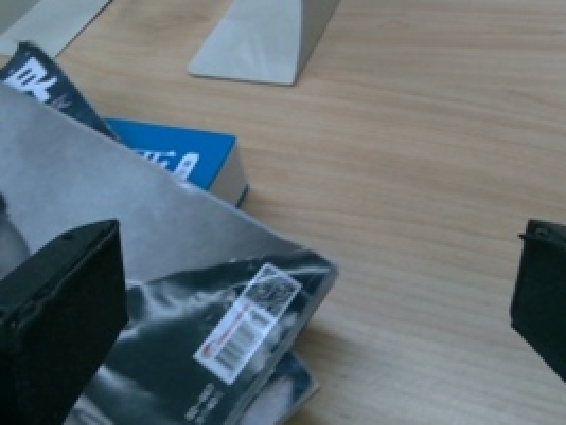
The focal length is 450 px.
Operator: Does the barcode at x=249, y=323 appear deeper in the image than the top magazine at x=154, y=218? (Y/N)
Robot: N
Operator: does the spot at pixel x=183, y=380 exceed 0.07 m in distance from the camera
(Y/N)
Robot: Y
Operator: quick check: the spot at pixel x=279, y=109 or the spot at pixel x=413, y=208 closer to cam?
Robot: the spot at pixel x=413, y=208
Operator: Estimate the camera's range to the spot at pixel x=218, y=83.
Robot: 0.301 m
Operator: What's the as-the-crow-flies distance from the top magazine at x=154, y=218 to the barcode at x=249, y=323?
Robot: 0.058 m
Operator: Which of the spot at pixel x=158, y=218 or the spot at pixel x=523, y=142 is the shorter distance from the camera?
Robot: the spot at pixel x=158, y=218
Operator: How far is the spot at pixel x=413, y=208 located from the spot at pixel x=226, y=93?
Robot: 0.147 m
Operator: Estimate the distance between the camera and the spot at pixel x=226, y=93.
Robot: 0.293 m
